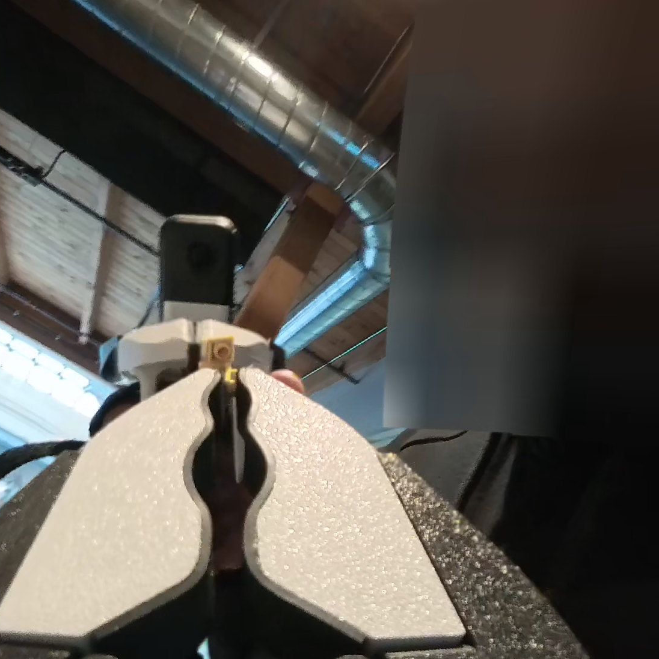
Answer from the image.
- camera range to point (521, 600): 6.9 centimeters
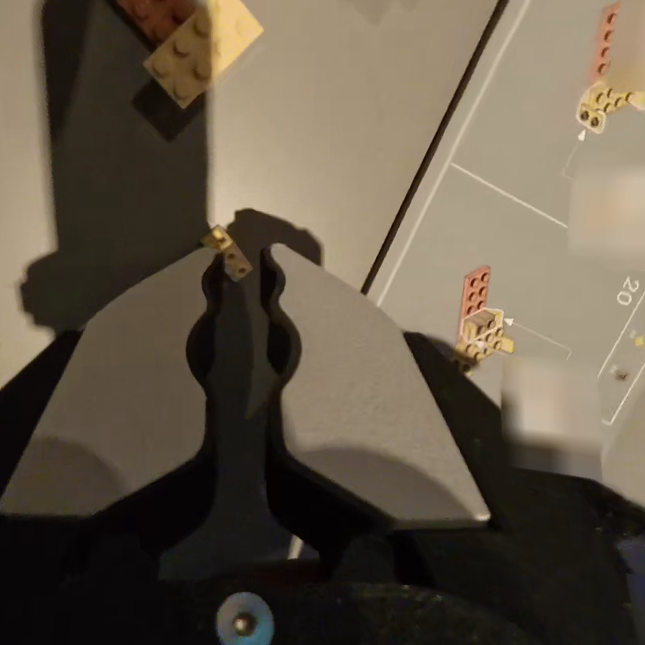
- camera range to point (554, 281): 19.8 centimeters
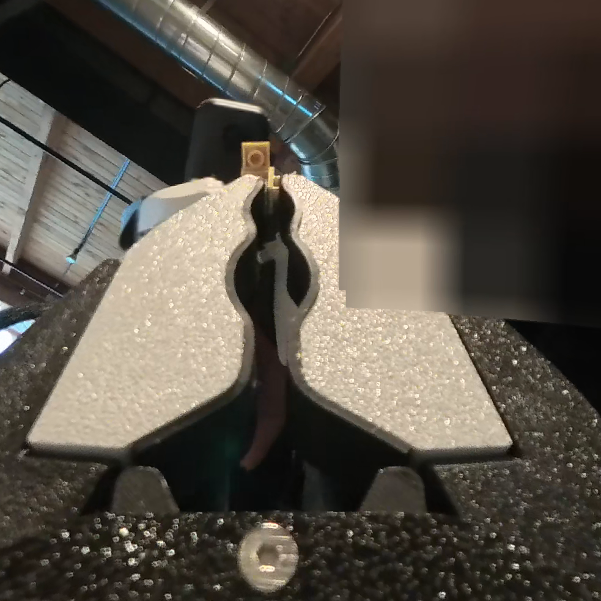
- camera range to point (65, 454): 6.5 centimeters
